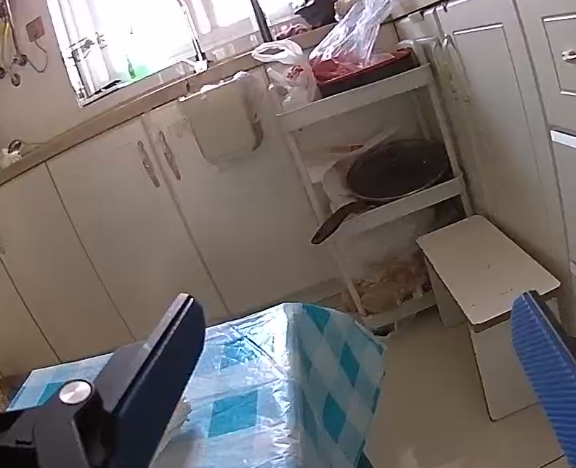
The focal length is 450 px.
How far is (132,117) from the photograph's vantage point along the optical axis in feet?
3.885

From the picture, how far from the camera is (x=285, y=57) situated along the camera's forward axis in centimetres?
102.2

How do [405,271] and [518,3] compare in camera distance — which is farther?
[405,271]

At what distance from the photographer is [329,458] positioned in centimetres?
49.1

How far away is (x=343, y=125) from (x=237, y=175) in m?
0.325

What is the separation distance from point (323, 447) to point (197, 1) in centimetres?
170.1

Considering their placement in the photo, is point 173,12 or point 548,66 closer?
point 548,66

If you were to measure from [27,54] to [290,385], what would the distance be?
1.870m

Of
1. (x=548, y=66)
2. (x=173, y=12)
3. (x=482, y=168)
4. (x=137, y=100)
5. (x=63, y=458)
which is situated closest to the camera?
(x=63, y=458)

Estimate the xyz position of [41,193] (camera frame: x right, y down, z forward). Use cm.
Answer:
(-79.3, -10.6, 127.0)

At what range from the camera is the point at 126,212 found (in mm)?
1288

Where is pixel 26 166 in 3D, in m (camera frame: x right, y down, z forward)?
(-0.844, -0.186, 1.241)

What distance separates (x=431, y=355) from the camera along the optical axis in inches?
39.25

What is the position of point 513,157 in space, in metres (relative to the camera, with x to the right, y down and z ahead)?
(0.392, -0.130, 0.701)

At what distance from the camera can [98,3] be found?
1.620 metres

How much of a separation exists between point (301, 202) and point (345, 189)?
15.1 cm

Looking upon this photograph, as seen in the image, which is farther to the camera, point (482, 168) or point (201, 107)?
point (201, 107)

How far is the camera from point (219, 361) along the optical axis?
53.7cm

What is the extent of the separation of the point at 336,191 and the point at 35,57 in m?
1.462

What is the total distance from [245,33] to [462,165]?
41.06 inches

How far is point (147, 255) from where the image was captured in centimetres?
133.6

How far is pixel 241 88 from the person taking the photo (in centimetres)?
103.7

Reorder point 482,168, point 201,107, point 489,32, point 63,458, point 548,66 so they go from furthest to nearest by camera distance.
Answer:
point 201,107 > point 482,168 > point 489,32 > point 548,66 > point 63,458
